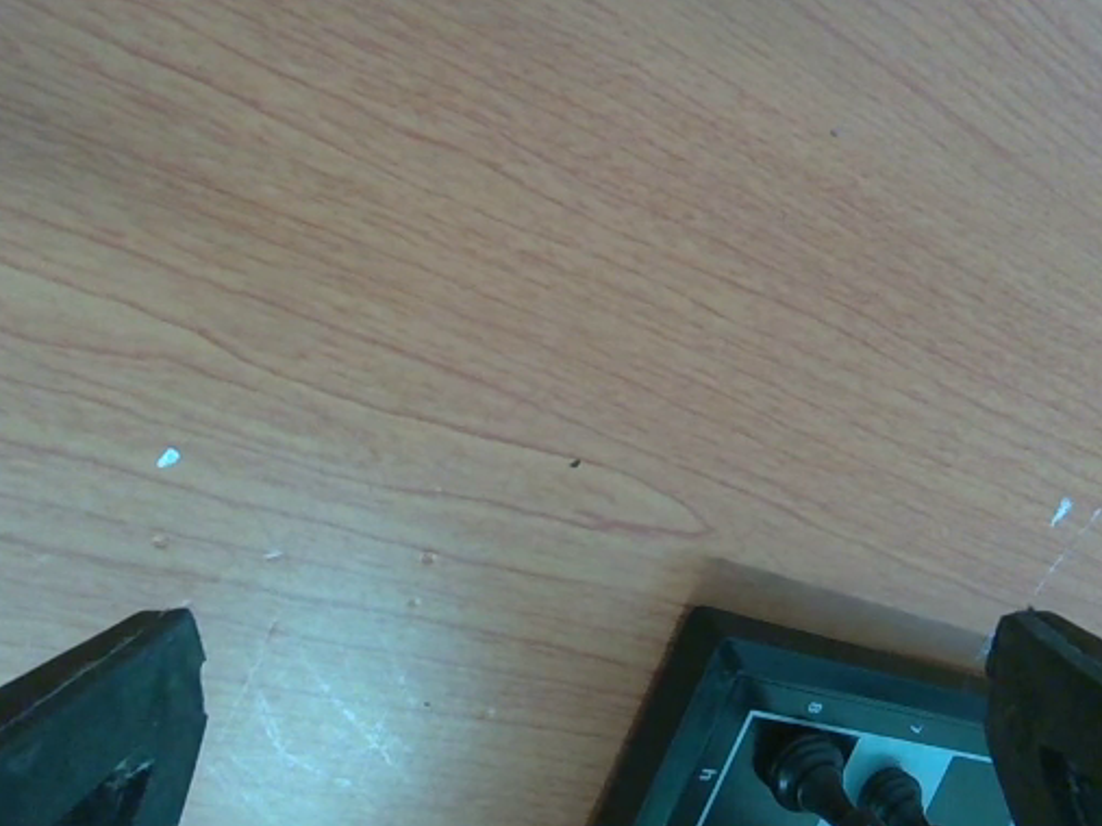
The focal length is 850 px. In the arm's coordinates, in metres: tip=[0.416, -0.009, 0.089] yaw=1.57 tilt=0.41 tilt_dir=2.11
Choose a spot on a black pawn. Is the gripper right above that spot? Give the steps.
Black pawn: pixel (890, 794)
Where the gripper would land: (459, 455)
Error right in the picture ≈ 0.092 m
Error up in the picture ≈ -0.086 m
Picture right, in the arm's axes = (cos(yaw), sin(yaw)) = (cos(1.57), sin(1.57)) = (0.001, 1.000)
Picture up, in the arm's axes = (-sin(yaw), cos(yaw)) = (-1.000, 0.001)
Move = error right * picture right + error up * picture up = 0.092 * (0.001, 1.000) + (-0.086) * (-1.000, 0.001) = (0.086, 0.092) m
Target = tip + move = (0.416, -0.009) + (0.086, 0.092) = (0.502, 0.083) m
Length of the move = sqrt(0.086^2 + 0.092^2) = 0.126 m
Lined up (within 0.02 m)? 0.126 >= 0.02, so no
